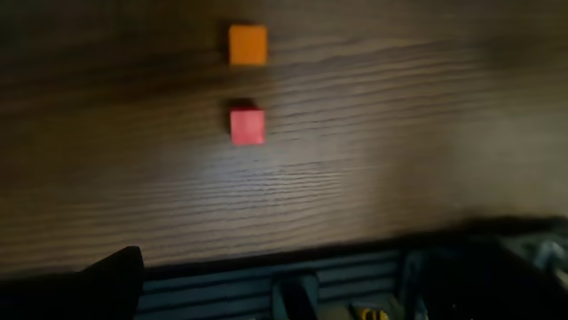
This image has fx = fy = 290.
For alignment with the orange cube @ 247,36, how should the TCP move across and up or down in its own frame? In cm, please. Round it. left by 3cm / up by 6cm
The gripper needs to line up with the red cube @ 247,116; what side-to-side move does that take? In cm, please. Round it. left by 3cm
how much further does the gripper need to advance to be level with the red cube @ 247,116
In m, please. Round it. 0.14m
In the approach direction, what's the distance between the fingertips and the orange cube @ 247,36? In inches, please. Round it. 6in
